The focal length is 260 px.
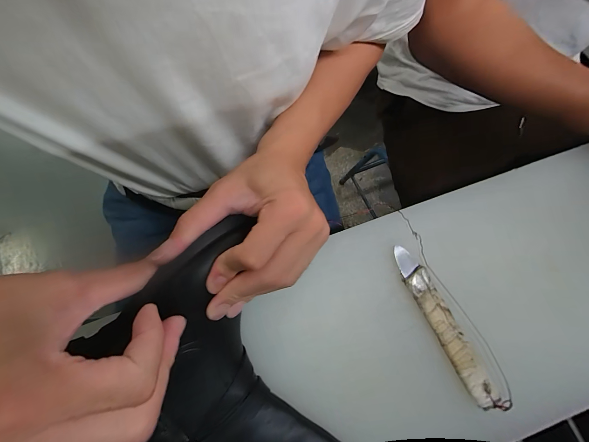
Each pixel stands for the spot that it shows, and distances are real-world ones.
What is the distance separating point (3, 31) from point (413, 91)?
537mm

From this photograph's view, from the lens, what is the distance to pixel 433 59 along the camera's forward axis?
1.185ft

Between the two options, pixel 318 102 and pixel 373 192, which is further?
pixel 373 192

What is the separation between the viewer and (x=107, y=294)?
0.550 ft

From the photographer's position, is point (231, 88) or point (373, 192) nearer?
point (231, 88)

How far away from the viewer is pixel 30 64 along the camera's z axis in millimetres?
160

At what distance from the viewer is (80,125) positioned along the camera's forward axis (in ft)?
0.67

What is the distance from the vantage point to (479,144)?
48.3cm

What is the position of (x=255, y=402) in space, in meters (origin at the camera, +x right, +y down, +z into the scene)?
(-0.032, 0.149, 0.216)

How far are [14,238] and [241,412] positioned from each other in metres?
1.38

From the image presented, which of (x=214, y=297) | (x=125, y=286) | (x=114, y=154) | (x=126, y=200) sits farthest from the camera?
(x=126, y=200)

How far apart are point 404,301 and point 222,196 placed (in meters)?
0.22

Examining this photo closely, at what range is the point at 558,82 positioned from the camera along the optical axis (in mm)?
291

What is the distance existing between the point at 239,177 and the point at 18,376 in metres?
0.16

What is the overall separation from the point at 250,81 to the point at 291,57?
3.7 centimetres

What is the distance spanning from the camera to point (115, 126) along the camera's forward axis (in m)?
0.21

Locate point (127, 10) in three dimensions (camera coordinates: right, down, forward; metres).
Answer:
(-0.093, -0.116, 0.146)

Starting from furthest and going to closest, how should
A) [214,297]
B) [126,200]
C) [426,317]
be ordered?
[126,200] > [426,317] > [214,297]

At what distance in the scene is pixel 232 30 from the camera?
17.1 cm

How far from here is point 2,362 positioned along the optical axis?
0.11 m

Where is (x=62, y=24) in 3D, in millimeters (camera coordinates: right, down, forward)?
(-130, -109, 147)

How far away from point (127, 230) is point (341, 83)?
0.41 m

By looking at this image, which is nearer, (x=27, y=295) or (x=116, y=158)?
(x=27, y=295)
